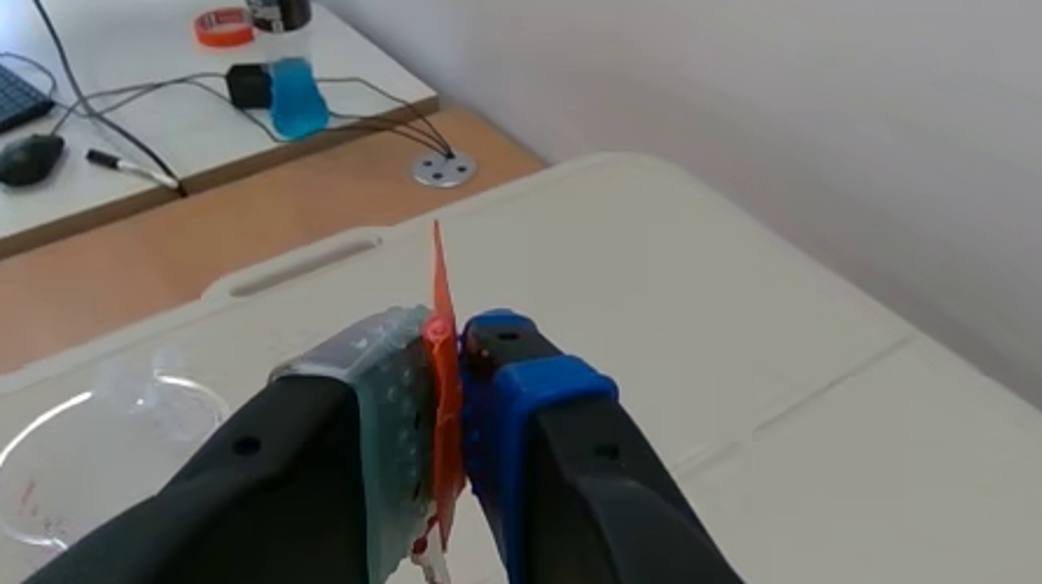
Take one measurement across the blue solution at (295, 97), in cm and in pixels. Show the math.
Actual size ≈ 8.6 cm
Edge pixels: (288, 60), (303, 133)
Size in pixels = √((303 − 288)² + (133 − 60)²) = 75 px
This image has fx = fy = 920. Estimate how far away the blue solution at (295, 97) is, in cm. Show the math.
Distance = focal length × actual size / size in pixels = 920 × 8.6 / 75 = 105.5 cm
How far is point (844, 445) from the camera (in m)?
0.475
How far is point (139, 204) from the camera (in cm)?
102.0
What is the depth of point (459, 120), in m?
1.143
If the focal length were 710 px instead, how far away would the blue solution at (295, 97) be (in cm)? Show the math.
Distance = focal length × actual size / size in pixels = 710 × 8.6 / 75 = 81.4 cm
